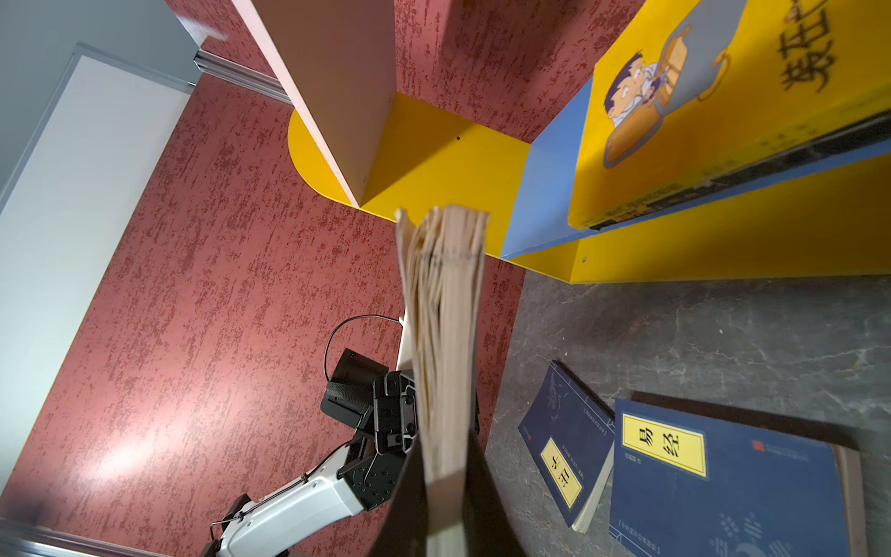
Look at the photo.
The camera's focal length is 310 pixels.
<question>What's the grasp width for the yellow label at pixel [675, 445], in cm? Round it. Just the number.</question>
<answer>3</answer>
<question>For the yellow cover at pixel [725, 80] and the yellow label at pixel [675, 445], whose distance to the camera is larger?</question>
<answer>yellow label</answer>
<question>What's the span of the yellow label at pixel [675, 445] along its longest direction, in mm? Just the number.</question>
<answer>84</answer>
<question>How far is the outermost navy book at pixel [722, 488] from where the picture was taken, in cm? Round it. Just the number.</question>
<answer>24</answer>
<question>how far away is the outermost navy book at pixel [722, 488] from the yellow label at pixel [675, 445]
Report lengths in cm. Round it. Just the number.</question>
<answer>4</answer>
